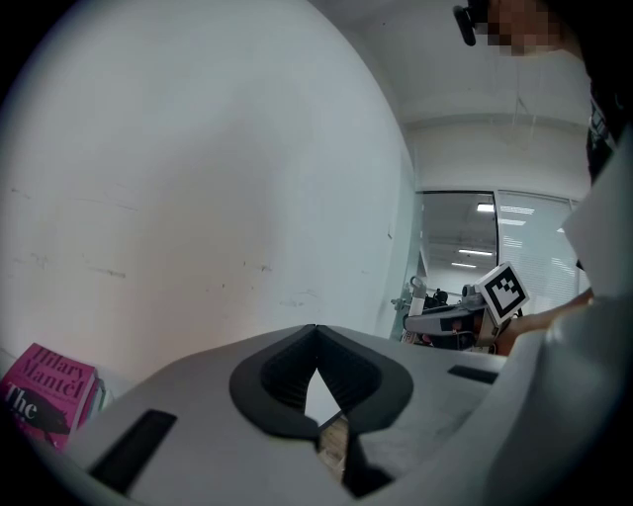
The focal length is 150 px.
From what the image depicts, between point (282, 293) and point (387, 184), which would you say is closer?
point (282, 293)

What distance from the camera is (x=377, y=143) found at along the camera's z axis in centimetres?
69.9

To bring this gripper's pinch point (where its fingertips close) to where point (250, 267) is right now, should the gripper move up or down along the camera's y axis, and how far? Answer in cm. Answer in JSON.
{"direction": "up", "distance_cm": 2.3}

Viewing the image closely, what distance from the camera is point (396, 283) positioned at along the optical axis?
46.10 inches

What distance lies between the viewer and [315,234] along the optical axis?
423 millimetres

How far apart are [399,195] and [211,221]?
1210 mm

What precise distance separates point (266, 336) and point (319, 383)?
679 mm

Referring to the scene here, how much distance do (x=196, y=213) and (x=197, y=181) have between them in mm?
58

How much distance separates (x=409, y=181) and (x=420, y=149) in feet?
2.995

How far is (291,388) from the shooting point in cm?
7.1

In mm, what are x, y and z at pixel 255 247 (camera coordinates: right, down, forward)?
(-129, -11, 302)

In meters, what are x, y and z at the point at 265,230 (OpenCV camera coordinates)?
(-0.112, -0.049, 0.314)

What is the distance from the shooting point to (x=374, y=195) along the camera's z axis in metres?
0.693

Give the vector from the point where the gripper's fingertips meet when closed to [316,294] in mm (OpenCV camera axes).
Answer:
(-11, 75, 344)

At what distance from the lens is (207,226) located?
229 millimetres

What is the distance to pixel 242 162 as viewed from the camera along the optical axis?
25.5 cm

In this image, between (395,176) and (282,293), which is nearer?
(282,293)

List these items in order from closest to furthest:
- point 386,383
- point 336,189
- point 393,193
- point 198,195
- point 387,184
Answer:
point 386,383
point 198,195
point 336,189
point 387,184
point 393,193

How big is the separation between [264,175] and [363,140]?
567mm

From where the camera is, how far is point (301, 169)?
36.2cm

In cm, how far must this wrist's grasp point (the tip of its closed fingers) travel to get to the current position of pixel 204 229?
25.4

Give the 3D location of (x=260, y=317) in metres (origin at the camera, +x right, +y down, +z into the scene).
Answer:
(-0.132, 0.153, 0.323)

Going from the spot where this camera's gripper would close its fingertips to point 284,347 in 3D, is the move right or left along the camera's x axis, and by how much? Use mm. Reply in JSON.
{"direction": "left", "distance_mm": 26}

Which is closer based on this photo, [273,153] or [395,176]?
[273,153]

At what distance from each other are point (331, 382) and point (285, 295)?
0.304 meters

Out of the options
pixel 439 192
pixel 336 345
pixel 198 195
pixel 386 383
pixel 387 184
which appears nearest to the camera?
pixel 386 383

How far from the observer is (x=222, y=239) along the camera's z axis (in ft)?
0.821
